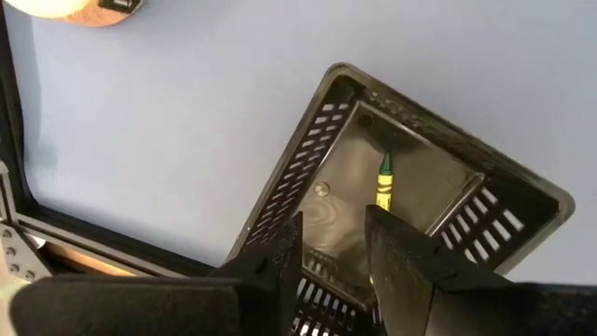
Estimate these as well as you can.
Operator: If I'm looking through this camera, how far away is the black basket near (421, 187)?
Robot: 0.189 m
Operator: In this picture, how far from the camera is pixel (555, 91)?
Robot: 0.156 m
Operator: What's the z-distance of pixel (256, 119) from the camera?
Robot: 0.207 m
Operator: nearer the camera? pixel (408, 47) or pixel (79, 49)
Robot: pixel (408, 47)
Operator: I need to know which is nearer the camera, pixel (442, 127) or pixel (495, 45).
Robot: pixel (442, 127)
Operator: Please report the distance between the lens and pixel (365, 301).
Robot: 0.225 m
